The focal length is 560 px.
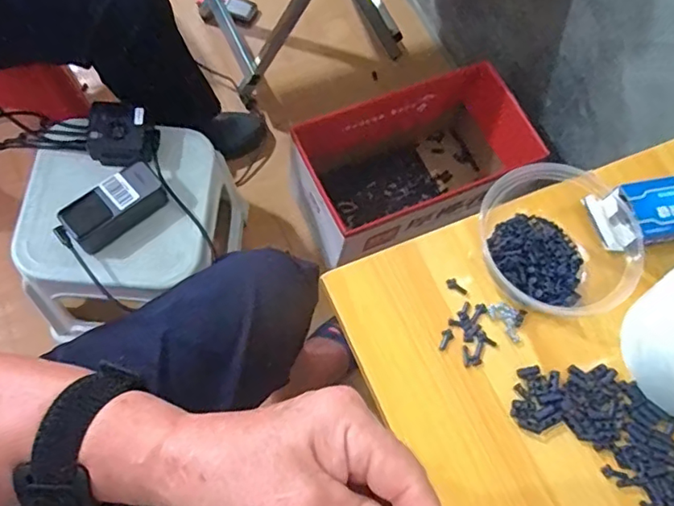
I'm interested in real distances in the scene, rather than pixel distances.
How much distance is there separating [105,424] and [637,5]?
2.881 ft

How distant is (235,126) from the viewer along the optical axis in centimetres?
111.4

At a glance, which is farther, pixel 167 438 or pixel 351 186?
pixel 351 186

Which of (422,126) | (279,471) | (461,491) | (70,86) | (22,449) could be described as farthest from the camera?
(422,126)

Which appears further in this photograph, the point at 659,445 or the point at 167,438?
the point at 659,445

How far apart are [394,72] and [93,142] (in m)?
0.704

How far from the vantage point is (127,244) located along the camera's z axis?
2.490 feet

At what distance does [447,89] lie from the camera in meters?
1.012

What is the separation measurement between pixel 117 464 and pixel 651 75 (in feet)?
2.850

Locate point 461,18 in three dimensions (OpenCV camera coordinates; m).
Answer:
(0.267, -0.504, 1.222)

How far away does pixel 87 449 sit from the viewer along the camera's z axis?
0.802 ft

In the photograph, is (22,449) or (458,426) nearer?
(22,449)

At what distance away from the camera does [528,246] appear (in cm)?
51.3

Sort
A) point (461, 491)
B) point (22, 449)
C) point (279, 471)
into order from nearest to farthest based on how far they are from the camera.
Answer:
point (279, 471)
point (22, 449)
point (461, 491)

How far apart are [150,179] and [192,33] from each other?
68.8cm

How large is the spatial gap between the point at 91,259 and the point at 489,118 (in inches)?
29.12

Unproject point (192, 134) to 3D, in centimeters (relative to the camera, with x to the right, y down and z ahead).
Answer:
(-21.6, -17.8, 83.6)

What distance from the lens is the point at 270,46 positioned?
1094 millimetres

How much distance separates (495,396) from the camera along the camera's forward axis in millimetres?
473

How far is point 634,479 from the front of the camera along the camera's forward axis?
1.489 ft

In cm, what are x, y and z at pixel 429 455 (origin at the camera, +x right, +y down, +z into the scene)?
(7.5, 16.4, 45.7)

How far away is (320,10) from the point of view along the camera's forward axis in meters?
1.294

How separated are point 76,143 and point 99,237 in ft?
0.503
